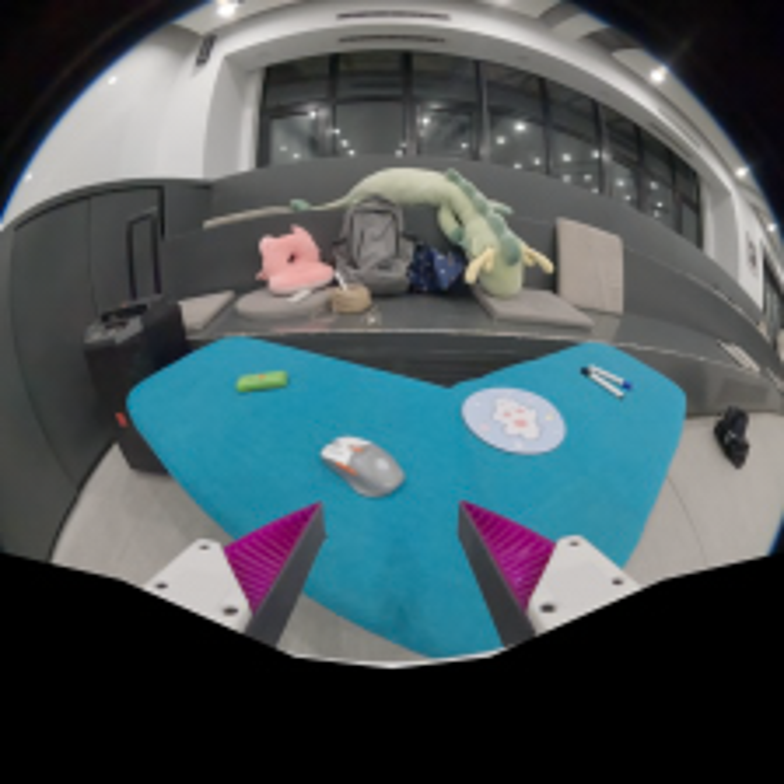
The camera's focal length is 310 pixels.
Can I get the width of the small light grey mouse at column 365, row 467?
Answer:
around 5.7 centimeters
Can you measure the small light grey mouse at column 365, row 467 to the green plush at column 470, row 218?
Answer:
around 115.5 centimeters
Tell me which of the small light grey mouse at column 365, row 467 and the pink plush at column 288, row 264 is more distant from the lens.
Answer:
the pink plush
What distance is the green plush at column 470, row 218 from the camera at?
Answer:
around 111.5 centimeters
